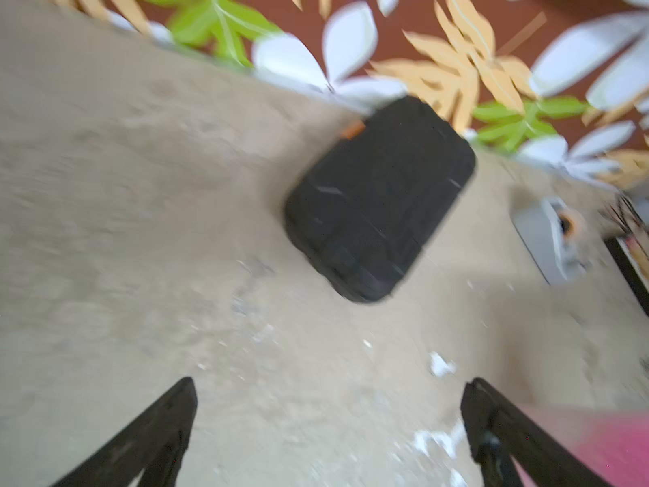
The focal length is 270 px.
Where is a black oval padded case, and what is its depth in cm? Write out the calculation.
Pixel: (379, 198)
Edges: (330, 149), (428, 240)
Size in pixels = sqrt((428 - 330)^2 + (240 - 149)^2) = 134 px
Real size ≈ 13.1 cm
Distance from the camera = focal length * real size / size in pixels = 270 * 13.1 / 134 = 26.4 cm
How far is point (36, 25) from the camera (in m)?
0.296
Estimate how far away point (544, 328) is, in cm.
37.2
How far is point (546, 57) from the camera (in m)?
0.379
